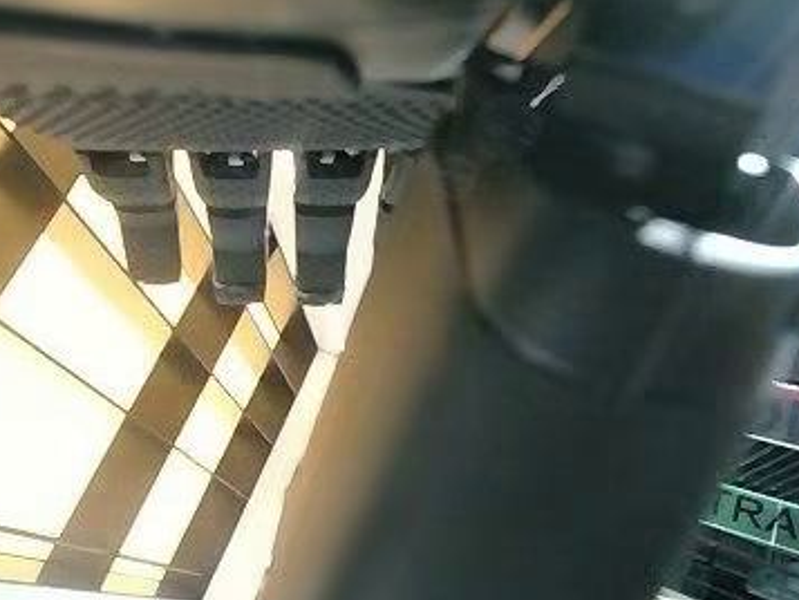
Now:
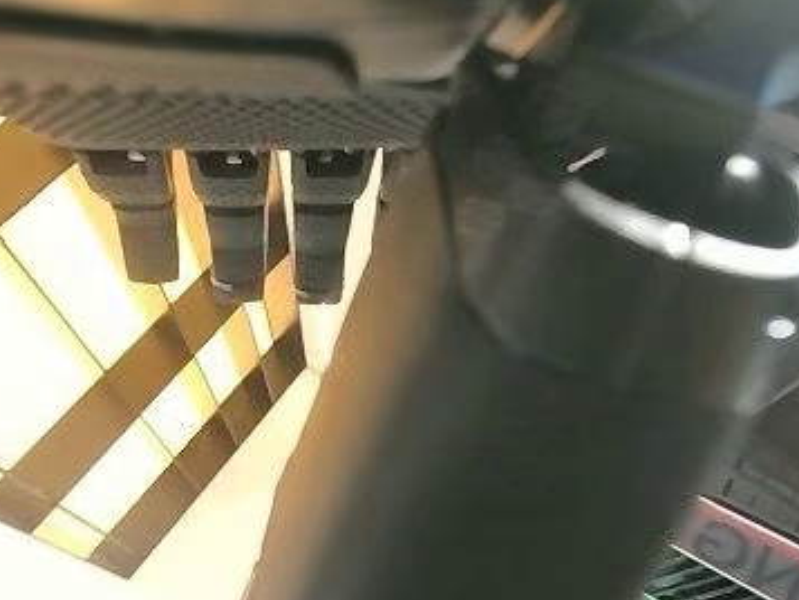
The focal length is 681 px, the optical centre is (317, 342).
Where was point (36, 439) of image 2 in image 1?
[79, 498]
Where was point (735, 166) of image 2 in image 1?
on the gripper
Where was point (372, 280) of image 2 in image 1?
on the gripper
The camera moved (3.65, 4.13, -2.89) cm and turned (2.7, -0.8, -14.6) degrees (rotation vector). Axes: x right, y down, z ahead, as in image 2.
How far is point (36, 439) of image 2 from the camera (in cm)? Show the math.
Match in image 1: (79, 498)
Lens distortion: small
With the camera's turn undone = (79, 498) rotated by (-2.7, 0.8, 14.6) degrees = (51, 466)
Parallax in y = 466 - 439 = 27 px
Pixels from centre = 466 - 342 = 124 px
Depth = (focal length * move down - pixels from centre * move ahead) / parallax = (681 * 4.13 - 124 * (-2.89)) / 27 = (2812.53 - (-358.36)) / 27 = 3170.89 / 27 = 117.4 cm
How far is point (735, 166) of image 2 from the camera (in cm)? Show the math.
Match in image 1: it moves with the camera, so can't triangulate
Estimated depth ≈ 5.3 cm
